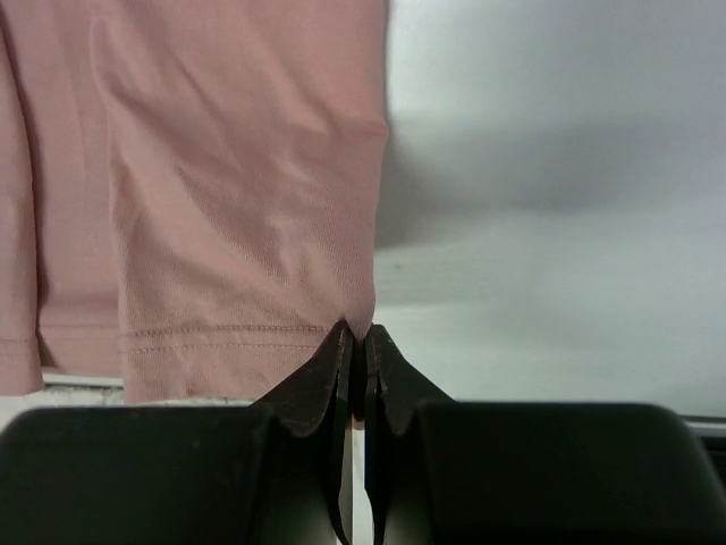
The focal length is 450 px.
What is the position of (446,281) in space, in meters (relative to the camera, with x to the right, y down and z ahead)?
(0.041, 0.005, 0.211)

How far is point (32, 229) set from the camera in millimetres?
208

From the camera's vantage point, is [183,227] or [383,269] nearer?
[183,227]

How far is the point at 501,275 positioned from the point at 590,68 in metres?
0.089

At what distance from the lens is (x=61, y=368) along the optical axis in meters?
0.232

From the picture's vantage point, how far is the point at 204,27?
17.0 centimetres

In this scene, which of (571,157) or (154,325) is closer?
(571,157)

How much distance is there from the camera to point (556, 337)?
0.216 metres

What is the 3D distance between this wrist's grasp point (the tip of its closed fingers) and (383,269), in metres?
0.070

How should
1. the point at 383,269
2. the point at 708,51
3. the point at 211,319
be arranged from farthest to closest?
1. the point at 383,269
2. the point at 211,319
3. the point at 708,51

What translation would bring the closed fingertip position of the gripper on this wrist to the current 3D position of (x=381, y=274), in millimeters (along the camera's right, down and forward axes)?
(11, -19, 67)

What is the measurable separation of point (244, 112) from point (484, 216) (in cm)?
10.9

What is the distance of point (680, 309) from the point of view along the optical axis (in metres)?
0.196

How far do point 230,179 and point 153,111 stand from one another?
0.042 m

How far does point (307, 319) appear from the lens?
7.37 inches

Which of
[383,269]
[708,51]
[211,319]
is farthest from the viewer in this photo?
[383,269]

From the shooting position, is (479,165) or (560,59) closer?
(560,59)

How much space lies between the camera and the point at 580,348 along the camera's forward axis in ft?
0.710

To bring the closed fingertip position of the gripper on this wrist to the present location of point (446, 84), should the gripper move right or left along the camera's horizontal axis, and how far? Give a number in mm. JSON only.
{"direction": "right", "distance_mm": 33}

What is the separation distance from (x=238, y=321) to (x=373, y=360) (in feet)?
0.333

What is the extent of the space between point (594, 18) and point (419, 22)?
2.31 inches

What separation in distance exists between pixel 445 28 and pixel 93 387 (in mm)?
247

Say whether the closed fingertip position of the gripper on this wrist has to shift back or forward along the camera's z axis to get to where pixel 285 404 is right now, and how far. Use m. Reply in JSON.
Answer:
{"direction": "back", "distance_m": 0.070}

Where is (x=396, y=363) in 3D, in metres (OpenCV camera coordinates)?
(0.009, 0.021, 0.103)

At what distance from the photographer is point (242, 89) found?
179 millimetres

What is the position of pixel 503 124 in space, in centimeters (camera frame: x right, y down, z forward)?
(5.5, -5.6, 17.1)

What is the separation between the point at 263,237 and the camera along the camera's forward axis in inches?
7.29
